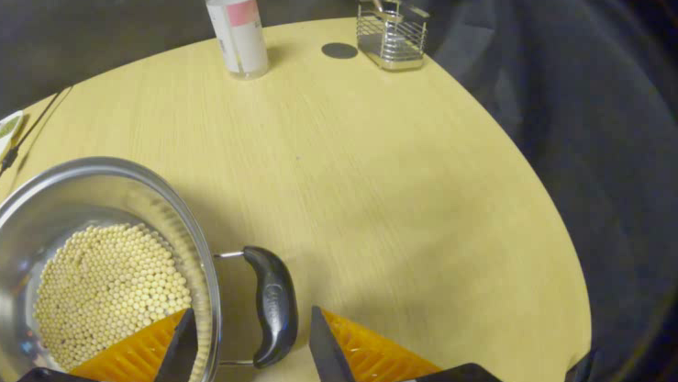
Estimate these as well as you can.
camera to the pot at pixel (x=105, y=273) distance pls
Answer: 7.8 inches
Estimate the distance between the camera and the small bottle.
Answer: 11.1 inches
